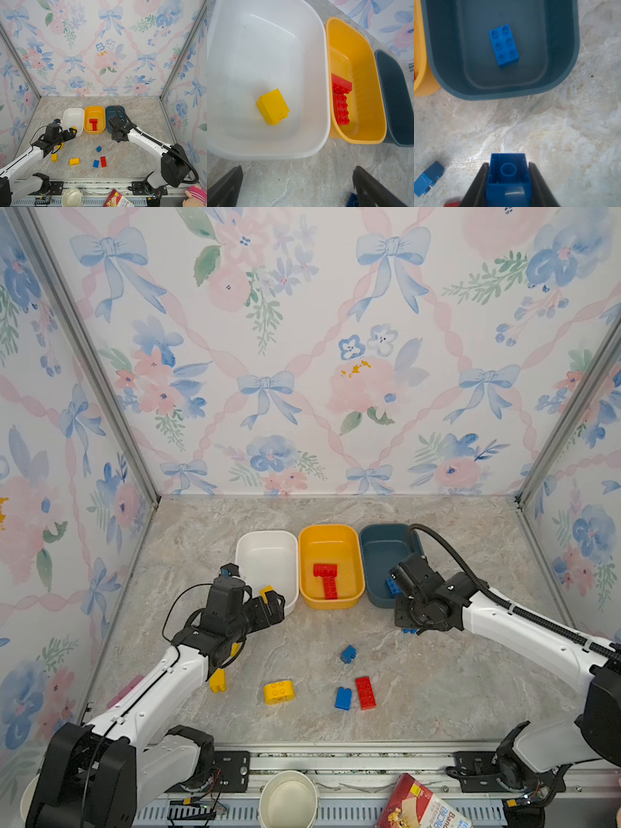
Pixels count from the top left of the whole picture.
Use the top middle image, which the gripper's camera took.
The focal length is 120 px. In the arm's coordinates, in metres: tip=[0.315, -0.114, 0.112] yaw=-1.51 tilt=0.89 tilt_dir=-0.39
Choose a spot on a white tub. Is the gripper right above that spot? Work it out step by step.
White tub: at (215, 62)
Spot straight below the gripper: (265, 160)
Offset right in the image ~ -0.079 m
Offset up in the image ~ 0.108 m
Image right, in the arm's axes = (cos(yaw), sin(yaw)) = (cos(-1.51), sin(-1.51)) = (0.061, -0.998)
Image up, in the arm's axes = (-sin(yaw), cos(yaw)) = (0.998, 0.061)
Move = offset right * image right + offset up * image up = -0.079 * (0.061, -0.998) + 0.108 * (0.998, 0.061) = (0.103, 0.085) m
New position = tip + move = (0.315, -0.114) + (0.103, 0.085) = (0.418, -0.029) m
Distance to move = sqrt(0.103**2 + 0.085**2) = 0.134 m
Lined up (within 0.02 m)? 0.134 >= 0.02, so no
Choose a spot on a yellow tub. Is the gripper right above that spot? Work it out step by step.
Yellow tub: at (367, 71)
Spot straight below the gripper: (265, 160)
Offset right in the image ~ 0.235 m
Offset up in the image ~ 0.190 m
Image right, in the arm's axes = (cos(yaw), sin(yaw)) = (cos(-1.51), sin(-1.51)) = (0.061, -0.998)
Image up, in the arm's axes = (-sin(yaw), cos(yaw)) = (0.998, 0.061)
Move = offset right * image right + offset up * image up = 0.235 * (0.061, -0.998) + 0.190 * (0.998, 0.061) = (0.204, -0.223) m
New position = tip + move = (0.315, -0.114) + (0.204, -0.223) = (0.519, -0.337) m
Distance to move = sqrt(0.204**2 + (-0.223)**2) = 0.302 m
Lined up (within 0.02 m)? 0.302 >= 0.02, so no
